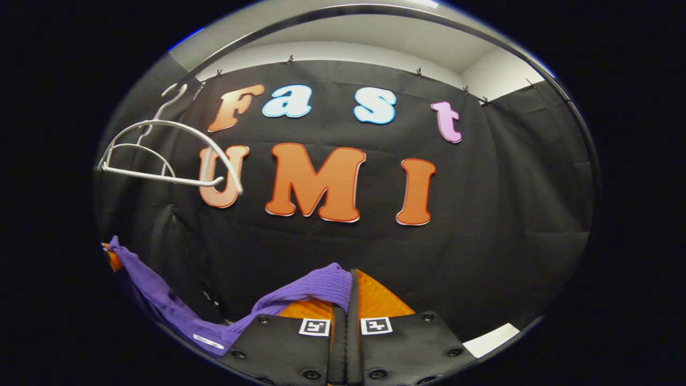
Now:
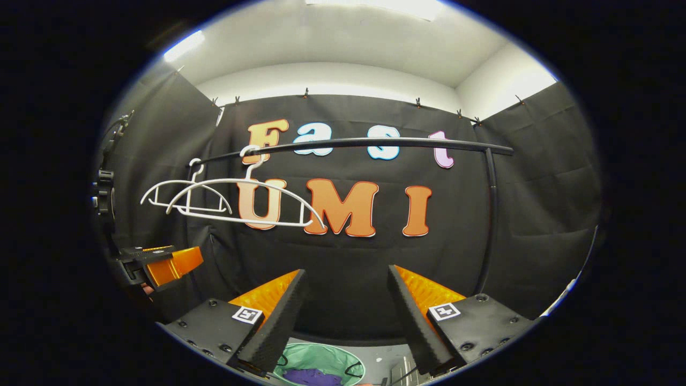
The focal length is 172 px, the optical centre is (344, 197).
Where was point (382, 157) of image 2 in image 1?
[372, 120]
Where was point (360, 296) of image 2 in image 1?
hidden
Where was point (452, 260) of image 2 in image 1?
[456, 258]
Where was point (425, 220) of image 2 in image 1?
[427, 204]
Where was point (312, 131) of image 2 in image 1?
[288, 93]
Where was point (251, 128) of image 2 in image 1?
[224, 96]
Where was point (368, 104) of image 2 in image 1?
[360, 69]
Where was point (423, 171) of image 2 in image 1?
[425, 143]
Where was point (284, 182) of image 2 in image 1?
[246, 149]
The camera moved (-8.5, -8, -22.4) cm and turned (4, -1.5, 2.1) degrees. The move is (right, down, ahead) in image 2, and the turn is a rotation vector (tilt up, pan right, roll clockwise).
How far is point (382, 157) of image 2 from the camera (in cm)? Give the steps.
Same point in image 1: (372, 120)
Lens distortion: too large to triangulate
Estimated depth ≈ 93.9 cm
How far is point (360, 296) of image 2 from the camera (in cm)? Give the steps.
Same point in image 1: hidden, so can't triangulate
Estimated depth ≈ 80.0 cm
